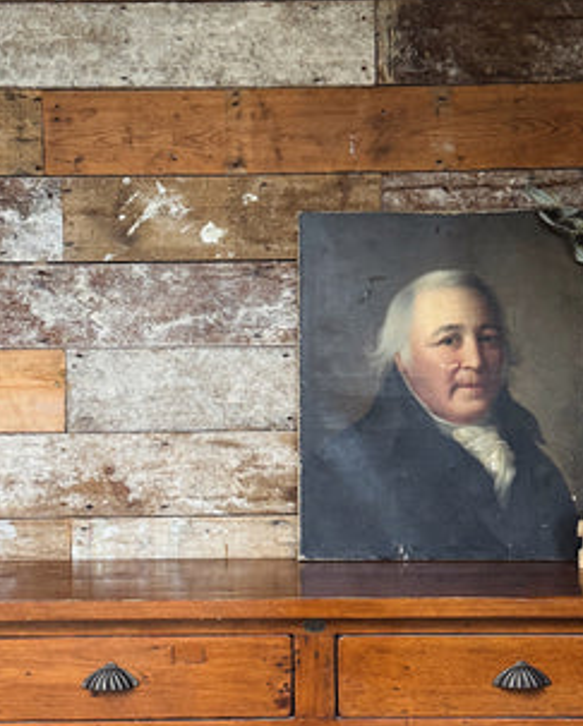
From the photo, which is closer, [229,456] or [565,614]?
[565,614]

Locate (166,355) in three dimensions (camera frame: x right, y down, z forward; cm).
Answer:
(-26, -1, 254)

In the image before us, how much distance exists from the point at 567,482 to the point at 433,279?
50 cm

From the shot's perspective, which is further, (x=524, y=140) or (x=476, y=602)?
(x=524, y=140)

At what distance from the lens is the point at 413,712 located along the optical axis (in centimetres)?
195

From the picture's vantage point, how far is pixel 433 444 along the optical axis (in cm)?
250

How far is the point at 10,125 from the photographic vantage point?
2583 millimetres

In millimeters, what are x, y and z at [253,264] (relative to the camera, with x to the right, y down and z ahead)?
(-79, -201, 2546)

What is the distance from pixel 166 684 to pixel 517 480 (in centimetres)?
89

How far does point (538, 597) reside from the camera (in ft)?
6.35

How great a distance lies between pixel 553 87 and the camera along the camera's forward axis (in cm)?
255

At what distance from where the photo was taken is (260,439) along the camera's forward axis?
8.28 ft

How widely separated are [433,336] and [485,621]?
74cm

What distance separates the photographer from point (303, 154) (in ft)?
8.38

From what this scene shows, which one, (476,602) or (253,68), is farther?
(253,68)

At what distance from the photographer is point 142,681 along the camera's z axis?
1.97 m

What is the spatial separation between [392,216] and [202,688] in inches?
42.1

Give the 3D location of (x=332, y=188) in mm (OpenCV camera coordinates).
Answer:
(86, -360, 2551)

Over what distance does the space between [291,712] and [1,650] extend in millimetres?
486

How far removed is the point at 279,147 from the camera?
2556 mm

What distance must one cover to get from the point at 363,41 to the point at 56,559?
1.24 meters
